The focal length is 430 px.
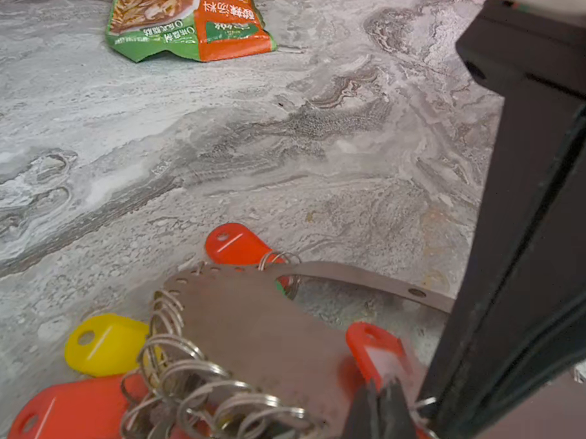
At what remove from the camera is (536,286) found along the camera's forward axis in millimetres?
82

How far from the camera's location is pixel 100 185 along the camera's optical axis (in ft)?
0.84

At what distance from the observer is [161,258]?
0.23 meters

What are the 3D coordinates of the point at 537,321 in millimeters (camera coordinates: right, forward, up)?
(49, 81, -19)

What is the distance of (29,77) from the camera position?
0.32 m

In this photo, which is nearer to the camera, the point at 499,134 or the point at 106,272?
the point at 499,134

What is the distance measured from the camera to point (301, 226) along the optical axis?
9.56 inches

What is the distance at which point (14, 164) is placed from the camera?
0.27 meters

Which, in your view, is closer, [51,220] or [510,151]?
[510,151]

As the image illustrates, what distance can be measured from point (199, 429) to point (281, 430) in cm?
2.4

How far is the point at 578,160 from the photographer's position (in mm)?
77

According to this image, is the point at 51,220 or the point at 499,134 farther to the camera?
the point at 51,220

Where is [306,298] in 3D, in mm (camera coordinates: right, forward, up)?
(9, 212, -33)

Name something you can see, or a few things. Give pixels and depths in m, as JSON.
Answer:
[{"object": "green-orange packet", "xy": [189, 13], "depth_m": 0.370}]

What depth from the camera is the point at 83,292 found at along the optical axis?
21.4cm

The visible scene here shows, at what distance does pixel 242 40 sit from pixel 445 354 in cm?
32.2

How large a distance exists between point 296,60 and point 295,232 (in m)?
0.18

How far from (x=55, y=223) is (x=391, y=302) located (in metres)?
0.17
